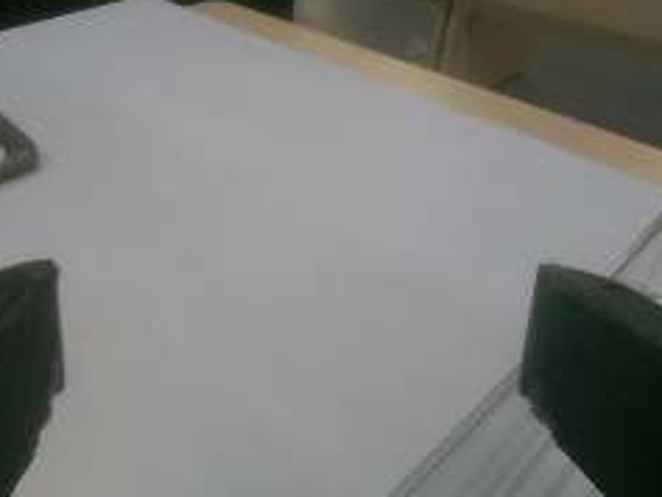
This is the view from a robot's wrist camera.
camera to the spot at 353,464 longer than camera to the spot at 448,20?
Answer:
No.
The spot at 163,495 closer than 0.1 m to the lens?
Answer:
No.
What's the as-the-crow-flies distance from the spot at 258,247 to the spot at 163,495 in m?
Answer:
0.144 m.
